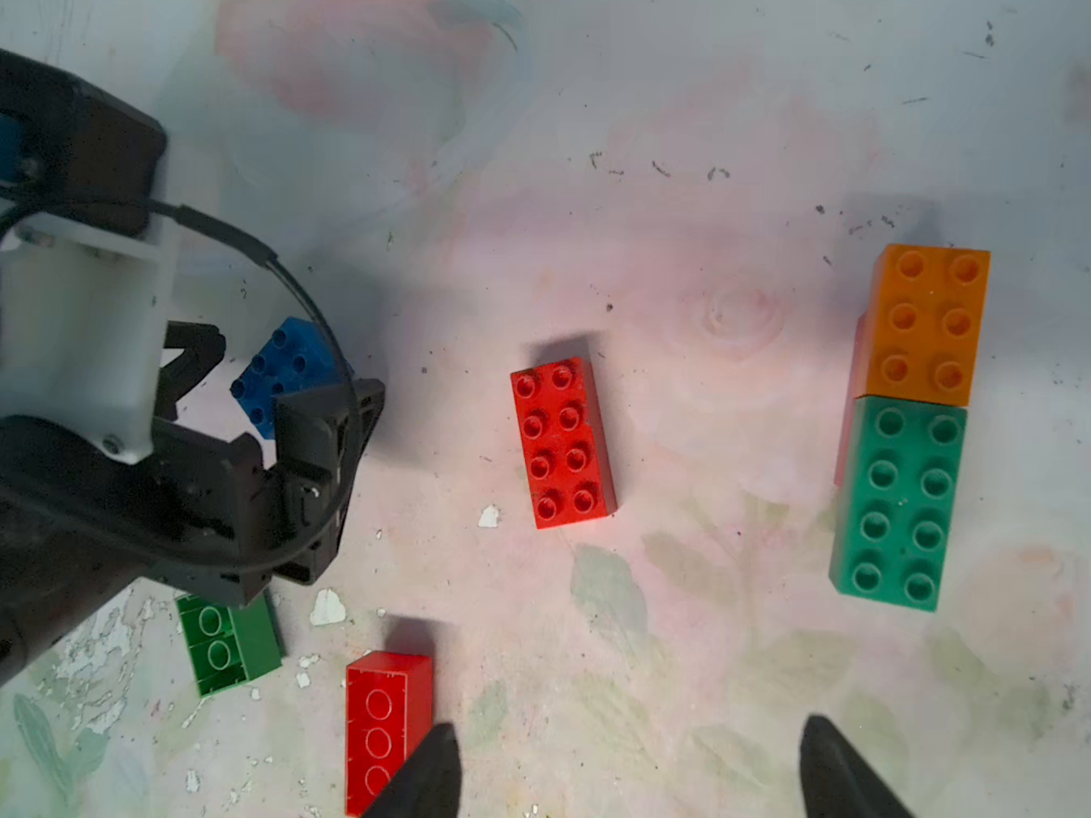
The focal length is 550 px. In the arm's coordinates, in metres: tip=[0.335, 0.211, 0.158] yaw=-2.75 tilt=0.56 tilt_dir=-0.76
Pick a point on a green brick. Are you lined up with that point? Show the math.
Green brick: at (903, 455)
Going straight down, the gripper lands at: (702, 570)
Offset right in the picture ≈ 0.070 m
Offset up in the picture ≈ 0.047 m
Picture right, in the arm's axes = (cos(yaw), sin(yaw)) = (cos(-2.75), sin(-2.75)) = (-0.924, -0.382)
Picture up, in the arm's axes = (-sin(yaw), cos(yaw)) = (0.382, -0.924)
Move = offset right × picture right + offset up × picture up = 0.070 × (-0.924, -0.382) + 0.047 × (0.382, -0.924) = (-0.047, -0.070) m
Target = tip + move = (0.335, 0.211) + (-0.047, -0.070) = (0.288, 0.141) m
Length of the move = √((-0.047)² + (-0.070)²) = 0.084 m
Lined up (within 0.02 m)? 0.084 ≥ 0.02, so no
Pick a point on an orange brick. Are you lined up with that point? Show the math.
Orange brick: at (919, 329)
Going straight down, the gripper lands at: (702, 570)
Offset right in the picture ≈ 0.075 m
Offset up in the picture ≈ 0.086 m
Picture right, in the arm's axes = (cos(yaw), sin(yaw)) = (cos(-2.75), sin(-2.75)) = (-0.924, -0.382)
Picture up, in the arm's axes = (-sin(yaw), cos(yaw)) = (0.382, -0.924)
Move = offset right × picture right + offset up × picture up = 0.075 × (-0.924, -0.382) + 0.086 × (0.382, -0.924) = (-0.036, -0.108) m
Target = tip + move = (0.335, 0.211) + (-0.036, -0.108) = (0.299, 0.103) m
Length of the move = √((-0.036)² + (-0.108)²) = 0.114 m
Lined up (within 0.02 m)? 0.114 ≥ 0.02, so no
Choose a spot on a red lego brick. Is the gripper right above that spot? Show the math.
Red lego brick: at (552, 394)
Going straight down, the gripper lands at: (702, 570)
Offset right in the picture ≈ -0.060 m
Offset up in the picture ≈ 0.069 m
Picture right, in the arm's axes = (cos(yaw), sin(yaw)) = (cos(-2.75), sin(-2.75)) = (-0.924, -0.382)
Picture up, in the arm's axes = (-sin(yaw), cos(yaw)) = (0.382, -0.924)
Move = offset right × picture right + offset up × picture up = -0.060 × (-0.924, -0.382) + 0.069 × (0.382, -0.924) = (0.082, -0.041) m
Target = tip + move = (0.335, 0.211) + (0.082, -0.041) = (0.417, 0.170) m
Length of the move = √(0.082² + (-0.041)²) = 0.092 m
Lined up (within 0.02 m)? 0.092 ≥ 0.02, so no
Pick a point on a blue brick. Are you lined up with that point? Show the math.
Blue brick: at (293, 366)
Going straight down, the gripper lands at: (702, 570)
Offset right in the picture ≈ -0.188 m
Offset up in the picture ≈ 0.083 m
Picture right, in the arm's axes = (cos(yaw), sin(yaw)) = (cos(-2.75), sin(-2.75)) = (-0.924, -0.382)
Picture up, in the arm's axes = (-sin(yaw), cos(yaw)) = (0.382, -0.924)
Move = offset right × picture right + offset up × picture up = -0.188 × (-0.924, -0.382) + 0.083 × (0.382, -0.924) = (0.205, -0.005) m
Target = tip + move = (0.335, 0.211) + (0.205, -0.005) = (0.540, 0.206) m
Length of the move = √(0.205² + (-0.005)²) = 0.205 m
Lined up (within 0.02 m)? 0.205 ≥ 0.02, so no
